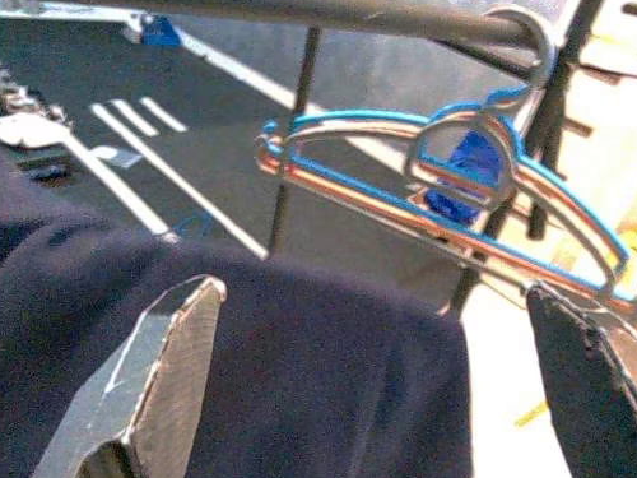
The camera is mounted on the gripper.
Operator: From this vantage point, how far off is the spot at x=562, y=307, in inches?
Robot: 3.7 inches
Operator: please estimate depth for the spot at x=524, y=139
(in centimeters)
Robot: 40.8 centimeters
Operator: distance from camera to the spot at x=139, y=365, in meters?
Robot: 0.078 meters
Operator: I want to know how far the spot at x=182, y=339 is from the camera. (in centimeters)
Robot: 8.8 centimeters
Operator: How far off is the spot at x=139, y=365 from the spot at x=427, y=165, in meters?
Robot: 0.322 meters
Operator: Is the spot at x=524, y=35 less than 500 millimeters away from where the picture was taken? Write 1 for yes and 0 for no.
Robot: 1
